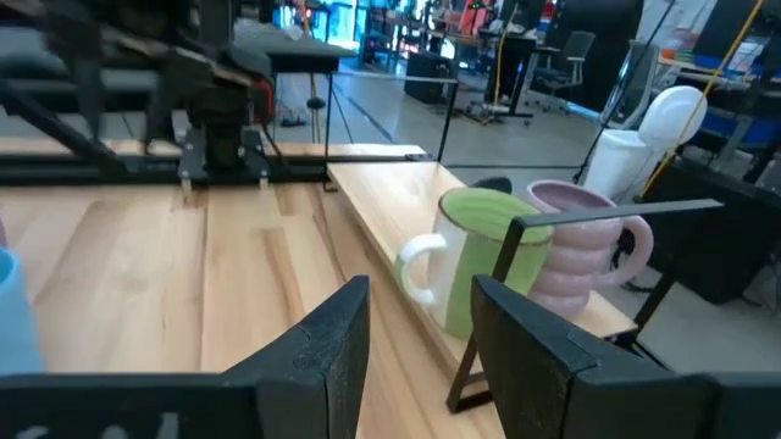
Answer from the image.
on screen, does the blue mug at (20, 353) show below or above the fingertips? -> In the picture, the blue mug at (20, 353) is below the fingertips.
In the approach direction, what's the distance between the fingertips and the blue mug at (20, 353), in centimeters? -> 11.5 centimeters forward.
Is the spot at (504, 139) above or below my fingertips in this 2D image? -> The spot at (504, 139) appears above the fingertips in the 2D image.
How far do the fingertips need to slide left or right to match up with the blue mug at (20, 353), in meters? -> Roughly 0.254 meters left for the blue mug at (20, 353).
